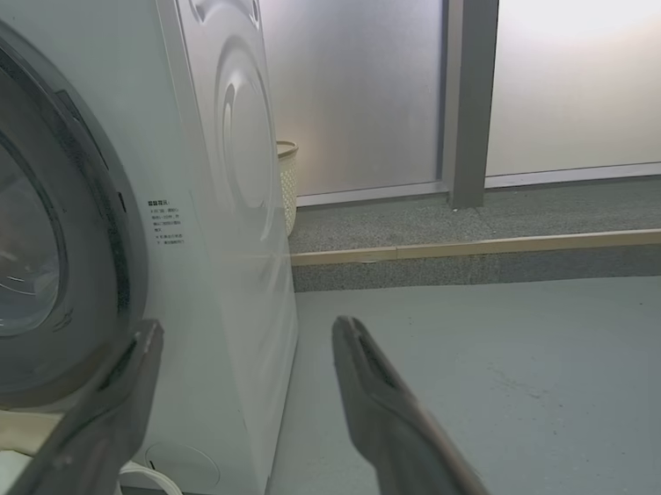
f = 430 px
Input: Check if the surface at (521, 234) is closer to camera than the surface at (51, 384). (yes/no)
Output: no
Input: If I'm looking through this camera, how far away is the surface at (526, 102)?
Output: 1.31 m
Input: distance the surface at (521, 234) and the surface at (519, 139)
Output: 0.35 m
